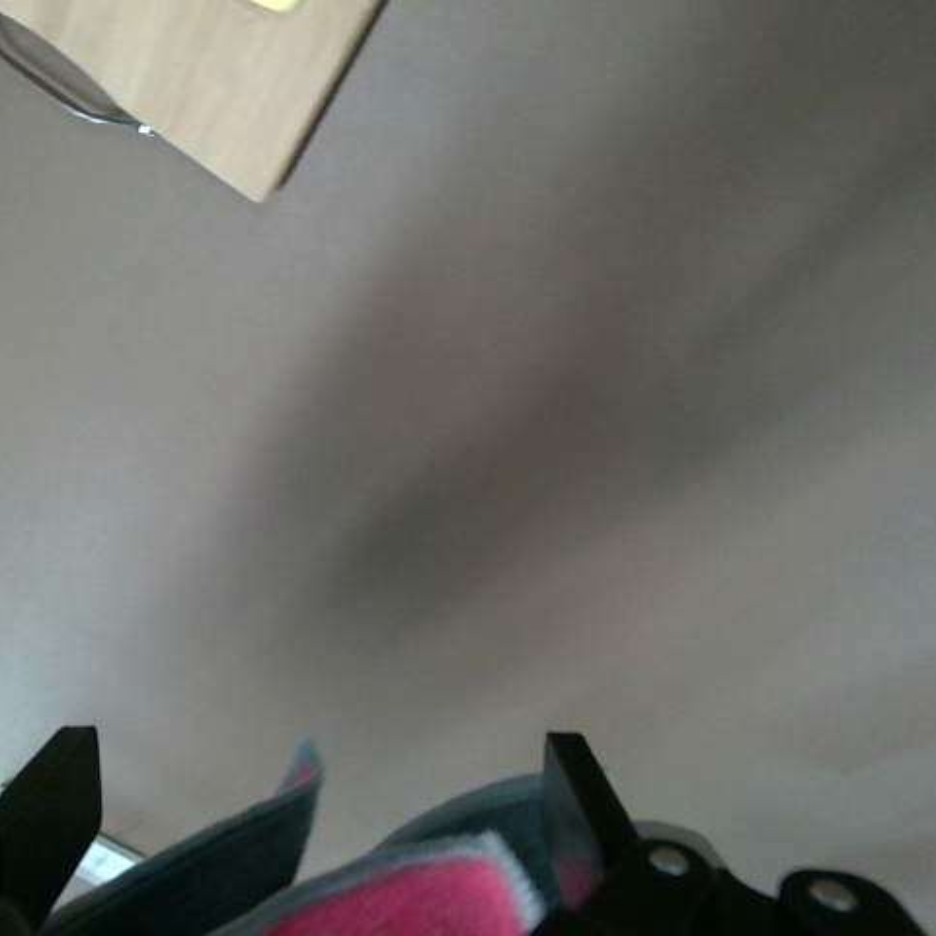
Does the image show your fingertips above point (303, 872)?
yes
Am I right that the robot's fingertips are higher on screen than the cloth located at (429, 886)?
yes
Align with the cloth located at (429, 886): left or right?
right
